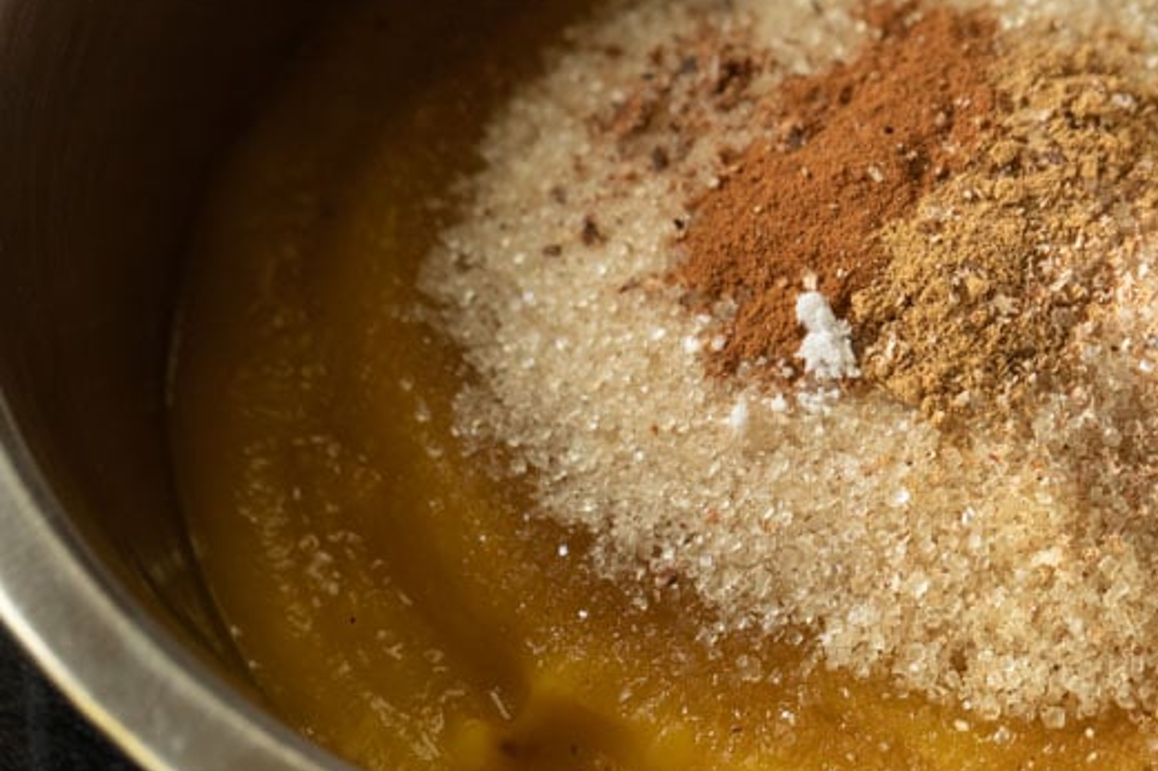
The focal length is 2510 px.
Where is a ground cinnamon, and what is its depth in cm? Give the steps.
Location: (839, 174)
Edges: (714, 361), (976, 14)
Apparent size = sqrt((976 - 714)^2 + (361 - 14)^2) = 435 px
True size: about 4.9 cm
Distance = focal length * true size / apparent size = 2510 * 4.9 / 435 = 28.3 cm
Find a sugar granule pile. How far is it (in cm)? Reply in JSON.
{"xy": [1001, 323], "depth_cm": 27.3}
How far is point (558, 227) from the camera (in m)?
0.293
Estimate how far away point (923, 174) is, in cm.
28.2
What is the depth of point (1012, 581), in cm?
27.0
